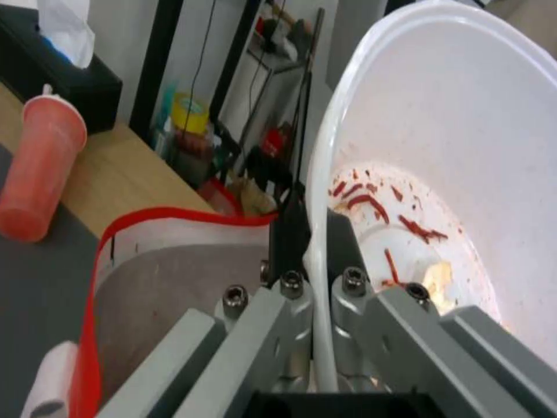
Operator: Of the spot at [215, 79] and the spot at [534, 255], which lies nearer to the camera?
Robot: the spot at [534, 255]
Operator: What's the camera's distance to the spot at [94, 26]? In cm, please.
Robot: 66 centimeters
Operator: From where this photo was taken, how far away is the spot at [24, 37]? In cm, please.
Robot: 52 centimeters
